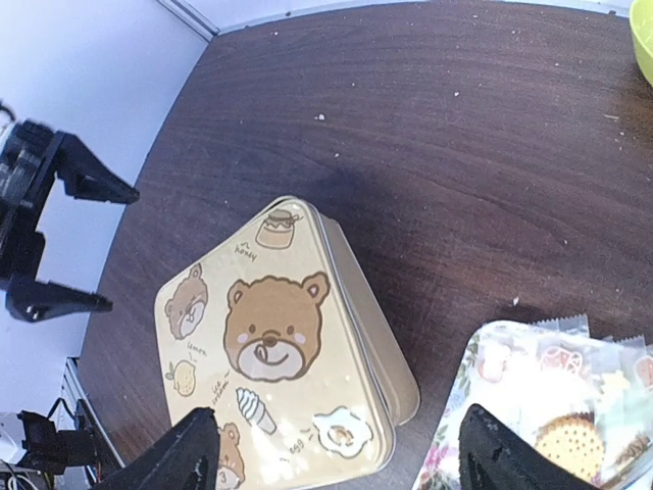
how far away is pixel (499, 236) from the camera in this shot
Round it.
9 inches
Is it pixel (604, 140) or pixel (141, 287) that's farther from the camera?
pixel (141, 287)
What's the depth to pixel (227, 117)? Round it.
17 inches
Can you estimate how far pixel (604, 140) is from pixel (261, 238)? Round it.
10 inches
